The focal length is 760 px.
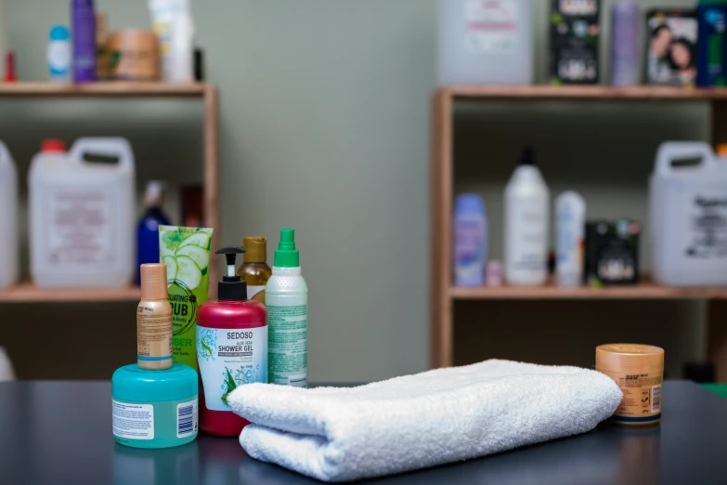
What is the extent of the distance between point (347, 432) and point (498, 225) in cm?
166

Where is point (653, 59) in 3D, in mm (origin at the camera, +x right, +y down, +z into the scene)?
(721, -454, 1903)

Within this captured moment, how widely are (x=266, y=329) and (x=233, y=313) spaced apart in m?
0.04

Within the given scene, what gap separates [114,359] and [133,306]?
155 mm

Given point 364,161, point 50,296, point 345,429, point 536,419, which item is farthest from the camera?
point 364,161

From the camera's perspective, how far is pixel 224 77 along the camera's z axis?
2.13 m

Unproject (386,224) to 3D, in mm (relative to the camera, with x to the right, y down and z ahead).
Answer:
(66, -51, 2170)

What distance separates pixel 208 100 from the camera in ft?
6.01

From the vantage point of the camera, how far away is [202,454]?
68 cm

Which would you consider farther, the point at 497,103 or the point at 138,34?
the point at 497,103

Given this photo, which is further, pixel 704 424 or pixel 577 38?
pixel 577 38

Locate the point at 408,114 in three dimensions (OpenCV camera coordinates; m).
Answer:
(0.13, -0.36, 2.16)

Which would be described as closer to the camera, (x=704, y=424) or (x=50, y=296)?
(x=704, y=424)

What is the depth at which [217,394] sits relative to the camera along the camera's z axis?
0.72 metres

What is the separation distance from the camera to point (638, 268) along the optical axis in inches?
75.8

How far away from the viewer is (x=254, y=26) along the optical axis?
2129 millimetres

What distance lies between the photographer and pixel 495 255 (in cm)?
218

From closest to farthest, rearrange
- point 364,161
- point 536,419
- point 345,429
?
1. point 345,429
2. point 536,419
3. point 364,161

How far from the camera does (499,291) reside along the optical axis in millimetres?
1832

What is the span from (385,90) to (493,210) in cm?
46

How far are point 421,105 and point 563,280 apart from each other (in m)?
0.64

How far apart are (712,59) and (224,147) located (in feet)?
4.24

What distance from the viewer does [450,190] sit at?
6.16 ft
